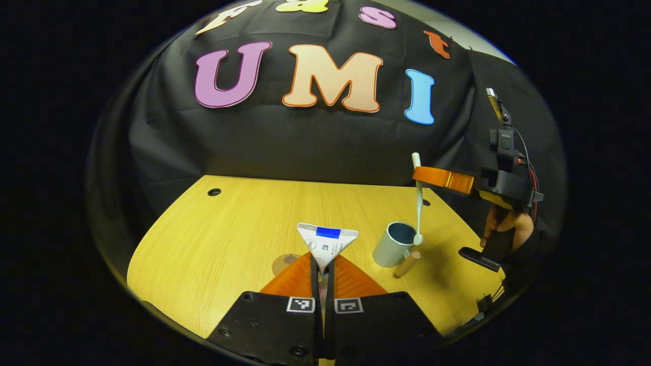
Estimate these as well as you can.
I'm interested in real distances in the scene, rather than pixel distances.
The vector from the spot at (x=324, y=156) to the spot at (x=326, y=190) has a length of 146 millimeters.
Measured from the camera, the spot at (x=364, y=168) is 659 millimeters away.
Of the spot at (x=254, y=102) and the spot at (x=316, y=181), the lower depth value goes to the spot at (x=254, y=102).
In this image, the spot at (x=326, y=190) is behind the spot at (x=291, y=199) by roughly 86 millimeters.
